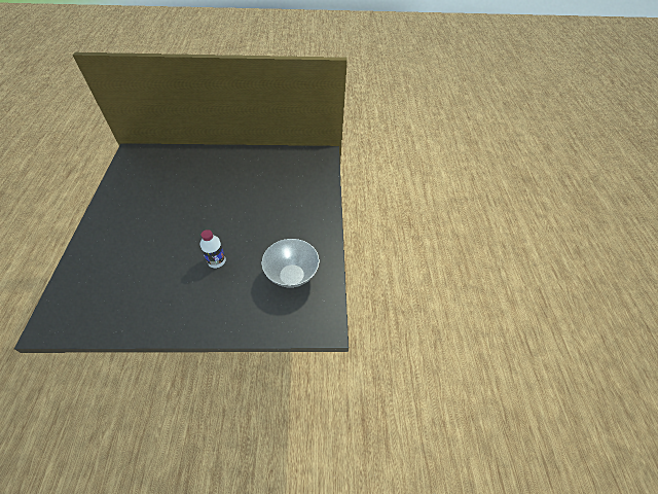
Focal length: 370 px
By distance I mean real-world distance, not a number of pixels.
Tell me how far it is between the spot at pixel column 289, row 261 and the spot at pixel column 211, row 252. about 22.5 centimeters
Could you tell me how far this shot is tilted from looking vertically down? about 37°
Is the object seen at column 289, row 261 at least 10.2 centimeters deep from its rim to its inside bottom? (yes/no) no
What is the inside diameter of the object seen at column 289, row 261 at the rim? about 15.6 centimeters
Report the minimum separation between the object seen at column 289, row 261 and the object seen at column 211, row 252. about 13.1 centimeters
